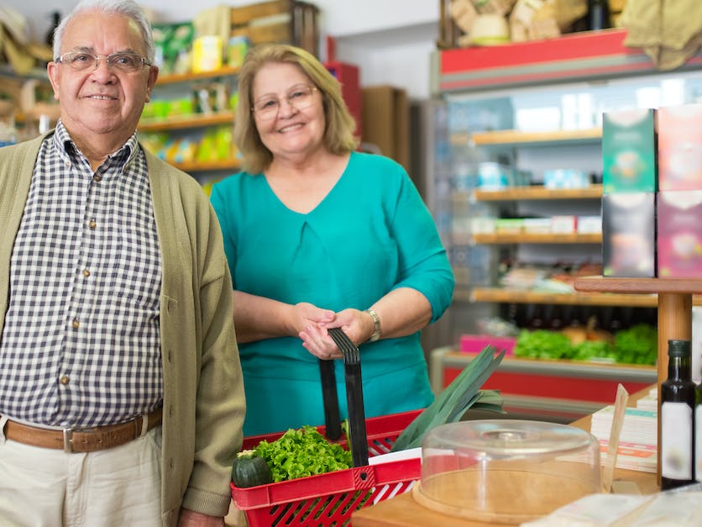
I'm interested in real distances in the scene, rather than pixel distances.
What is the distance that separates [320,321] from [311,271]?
1.04 feet

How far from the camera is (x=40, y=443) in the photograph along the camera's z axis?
1.74m

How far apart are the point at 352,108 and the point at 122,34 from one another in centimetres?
500

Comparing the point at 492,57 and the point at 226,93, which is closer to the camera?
the point at 492,57

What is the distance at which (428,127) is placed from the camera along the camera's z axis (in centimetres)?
721

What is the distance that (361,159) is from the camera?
8.72 feet

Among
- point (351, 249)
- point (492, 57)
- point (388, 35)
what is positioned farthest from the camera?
point (388, 35)

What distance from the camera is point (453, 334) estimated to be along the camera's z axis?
6712 mm

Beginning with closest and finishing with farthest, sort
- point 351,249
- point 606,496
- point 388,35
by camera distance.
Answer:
point 606,496
point 351,249
point 388,35

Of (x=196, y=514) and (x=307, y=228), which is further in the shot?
(x=307, y=228)

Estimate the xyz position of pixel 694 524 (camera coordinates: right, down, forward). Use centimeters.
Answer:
(49, 37, 128)

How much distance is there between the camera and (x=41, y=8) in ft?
27.7

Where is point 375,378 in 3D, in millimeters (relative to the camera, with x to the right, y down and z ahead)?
(69, 323, 2496)

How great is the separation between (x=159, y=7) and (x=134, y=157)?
6915mm

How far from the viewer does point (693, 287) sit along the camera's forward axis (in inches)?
66.3

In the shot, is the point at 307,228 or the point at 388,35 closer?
the point at 307,228

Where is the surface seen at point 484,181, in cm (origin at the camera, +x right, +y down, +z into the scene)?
(84, -52, 560)

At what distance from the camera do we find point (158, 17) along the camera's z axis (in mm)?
8328

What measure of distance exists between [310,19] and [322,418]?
5335mm

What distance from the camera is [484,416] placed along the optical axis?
2.33 metres

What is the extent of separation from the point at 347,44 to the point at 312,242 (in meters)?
5.22

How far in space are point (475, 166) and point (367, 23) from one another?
2001 millimetres

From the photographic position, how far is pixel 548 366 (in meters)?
5.07
